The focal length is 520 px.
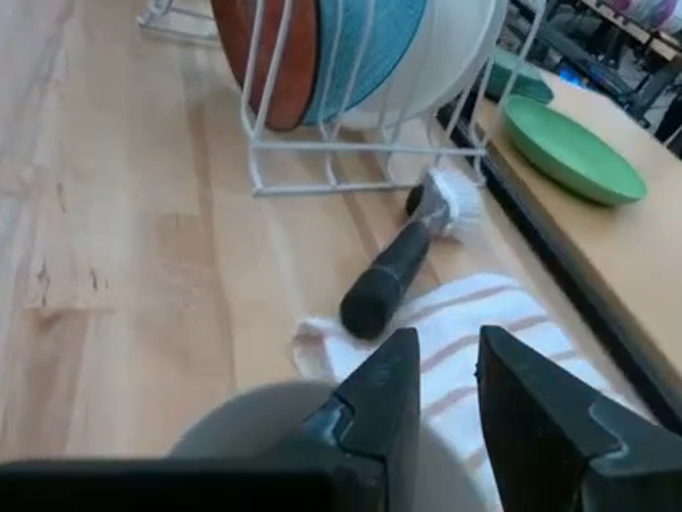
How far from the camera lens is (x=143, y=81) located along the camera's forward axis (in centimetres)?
46.0

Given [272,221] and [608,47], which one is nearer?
[272,221]

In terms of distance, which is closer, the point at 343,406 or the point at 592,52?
the point at 343,406

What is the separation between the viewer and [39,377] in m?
0.239

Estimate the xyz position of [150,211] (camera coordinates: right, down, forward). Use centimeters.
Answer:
(-11.8, -2.8, 34.4)

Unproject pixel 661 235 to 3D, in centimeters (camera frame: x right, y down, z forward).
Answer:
(46.2, -2.9, 70.3)

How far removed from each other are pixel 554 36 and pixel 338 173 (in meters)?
3.666

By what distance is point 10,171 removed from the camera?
0.326m

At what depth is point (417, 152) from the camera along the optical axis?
1.774ft

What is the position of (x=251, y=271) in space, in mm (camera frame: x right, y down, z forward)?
(-55, 10, 337)

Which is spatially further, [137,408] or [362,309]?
[362,309]

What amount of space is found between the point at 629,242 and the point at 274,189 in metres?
0.478

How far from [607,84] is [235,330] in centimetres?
324.4

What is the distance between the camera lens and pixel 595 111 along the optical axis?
3.897 ft

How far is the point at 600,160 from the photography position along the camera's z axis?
793mm

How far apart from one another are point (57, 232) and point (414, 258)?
0.211 m

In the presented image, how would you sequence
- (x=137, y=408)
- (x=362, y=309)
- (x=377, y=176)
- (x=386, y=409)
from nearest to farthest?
(x=386, y=409) → (x=137, y=408) → (x=362, y=309) → (x=377, y=176)

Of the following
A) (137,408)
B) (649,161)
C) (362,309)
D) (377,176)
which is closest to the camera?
(137,408)

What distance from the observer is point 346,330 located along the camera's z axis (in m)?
0.303

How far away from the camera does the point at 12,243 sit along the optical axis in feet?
0.943

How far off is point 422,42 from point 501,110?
0.954ft

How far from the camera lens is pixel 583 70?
300.3 cm

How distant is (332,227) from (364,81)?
0.128 meters
